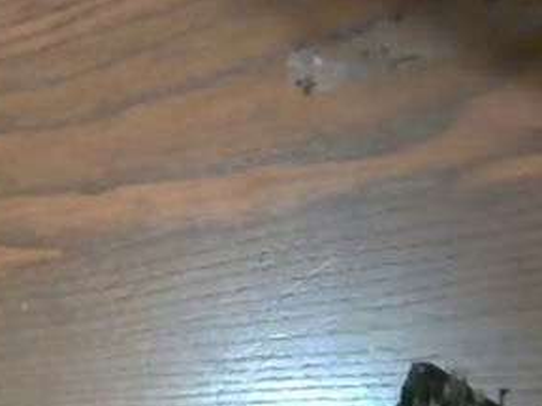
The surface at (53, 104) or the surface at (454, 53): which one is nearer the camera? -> the surface at (454, 53)
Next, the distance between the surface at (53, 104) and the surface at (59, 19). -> 3.1cm
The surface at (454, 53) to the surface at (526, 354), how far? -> 8.8cm
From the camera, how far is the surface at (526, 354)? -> 18.9cm
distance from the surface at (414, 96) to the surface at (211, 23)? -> 6.7cm
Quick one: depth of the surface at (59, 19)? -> 21.2cm
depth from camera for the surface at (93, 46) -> 21.0cm
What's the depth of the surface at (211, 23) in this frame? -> 20.0cm
